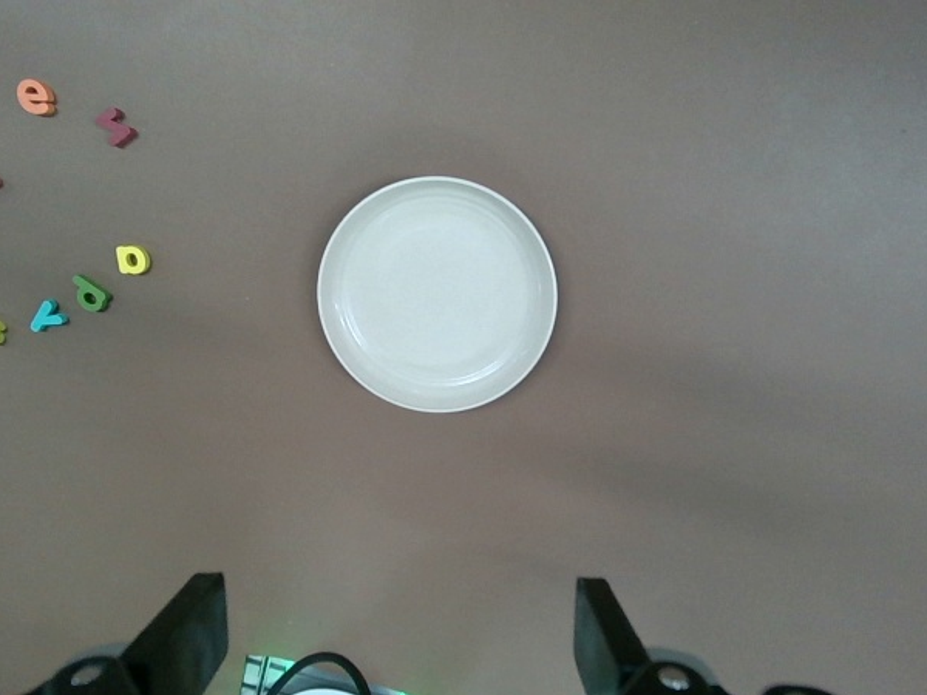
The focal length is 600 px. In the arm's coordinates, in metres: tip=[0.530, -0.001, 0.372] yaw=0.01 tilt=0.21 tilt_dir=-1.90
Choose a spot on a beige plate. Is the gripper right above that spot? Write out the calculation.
Beige plate: at (438, 295)
Spot straight below the gripper: (458, 309)
Gap right in the image ≈ -0.018 m
Gap up in the image ≈ 0.012 m
Image right, in the arm's axes = (cos(yaw), sin(yaw)) = (cos(0.01), sin(0.01)) = (1.000, 0.010)
Image up, in the arm's axes = (-sin(yaw), cos(yaw)) = (-0.010, 1.000)
Move = gap right · image right + gap up · image up = -0.018 · (1.000, 0.010) + 0.012 · (-0.010, 1.000) = (-0.018, 0.012) m
Target = tip + move = (0.530, -0.001) + (-0.018, 0.012) = (0.512, 0.011) m
Distance to move = √((-0.018)² + 0.012²) = 0.022 m
Lined up (within 0.02 m)? 0.022 ≥ 0.02, so no
